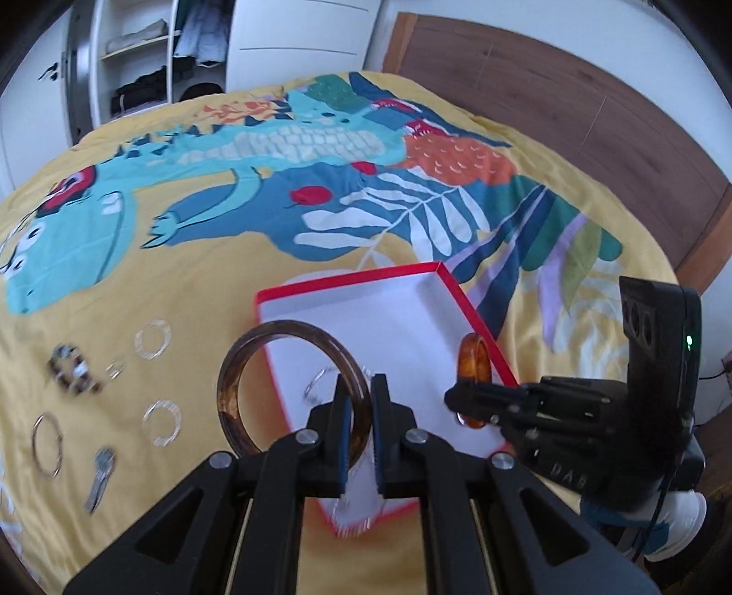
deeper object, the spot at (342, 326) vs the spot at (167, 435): The spot at (342, 326)
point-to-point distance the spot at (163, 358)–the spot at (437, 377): 27 cm
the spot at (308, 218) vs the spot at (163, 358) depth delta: 14 cm
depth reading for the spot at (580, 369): 29 cm
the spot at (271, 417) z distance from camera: 21 cm
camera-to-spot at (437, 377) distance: 27 cm
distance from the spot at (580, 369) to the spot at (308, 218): 42 cm
